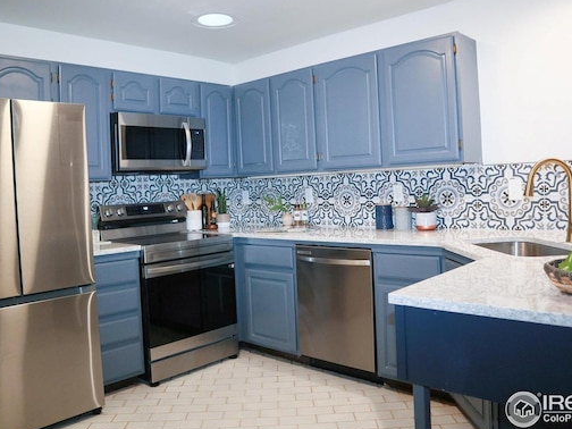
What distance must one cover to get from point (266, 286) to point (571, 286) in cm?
231

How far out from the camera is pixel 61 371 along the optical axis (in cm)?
253

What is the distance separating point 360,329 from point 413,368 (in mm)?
1409

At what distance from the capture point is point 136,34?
3410 millimetres

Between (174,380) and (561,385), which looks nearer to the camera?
(561,385)

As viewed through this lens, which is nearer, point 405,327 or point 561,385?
point 561,385

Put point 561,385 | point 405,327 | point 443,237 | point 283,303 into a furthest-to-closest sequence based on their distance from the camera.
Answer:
point 283,303 → point 443,237 → point 405,327 → point 561,385

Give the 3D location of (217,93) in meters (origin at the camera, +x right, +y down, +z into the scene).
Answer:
(-0.56, -0.98, 3.98)

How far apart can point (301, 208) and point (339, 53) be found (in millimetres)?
1200

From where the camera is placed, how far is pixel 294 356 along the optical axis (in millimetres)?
3463

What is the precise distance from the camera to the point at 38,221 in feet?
7.98

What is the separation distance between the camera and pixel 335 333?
306 cm

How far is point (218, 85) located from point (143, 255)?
1.63 meters

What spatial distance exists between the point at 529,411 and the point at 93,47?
3403mm

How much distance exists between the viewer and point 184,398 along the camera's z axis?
2.86m

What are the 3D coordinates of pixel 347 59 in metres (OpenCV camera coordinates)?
(0.41, -1.03, 3.27)

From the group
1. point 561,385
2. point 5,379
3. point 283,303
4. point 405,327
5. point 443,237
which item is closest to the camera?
point 561,385

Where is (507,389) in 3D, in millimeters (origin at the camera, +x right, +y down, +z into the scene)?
(593, 469, 1336)

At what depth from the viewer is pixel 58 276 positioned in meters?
2.52

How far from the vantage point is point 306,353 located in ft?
10.6

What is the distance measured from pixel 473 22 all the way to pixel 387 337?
198 cm

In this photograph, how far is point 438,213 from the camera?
3246 mm
